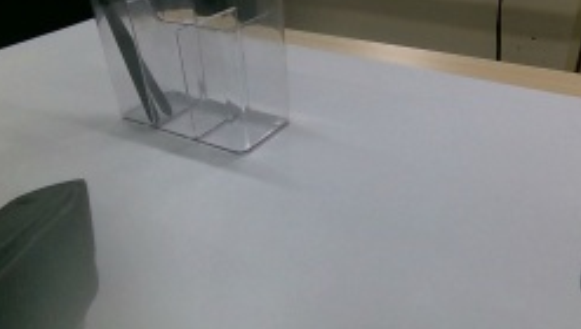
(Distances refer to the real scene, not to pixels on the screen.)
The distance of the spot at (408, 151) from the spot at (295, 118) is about 9 cm.
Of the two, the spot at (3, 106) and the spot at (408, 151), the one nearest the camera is the spot at (408, 151).
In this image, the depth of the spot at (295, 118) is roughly 38 cm.
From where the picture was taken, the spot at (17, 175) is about 34 cm away.
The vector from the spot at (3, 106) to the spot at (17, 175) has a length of 13 cm.
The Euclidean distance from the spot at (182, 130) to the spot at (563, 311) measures 26 cm.
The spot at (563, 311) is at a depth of 21 cm.
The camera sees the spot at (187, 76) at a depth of 33 cm.
